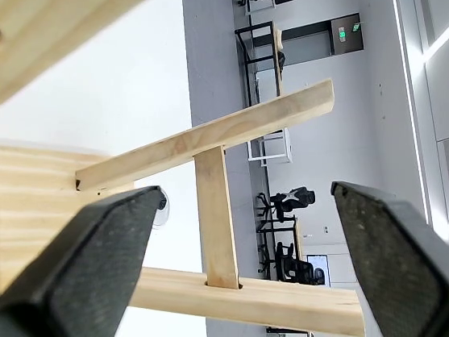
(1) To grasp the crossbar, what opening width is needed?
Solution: about 2.0 cm
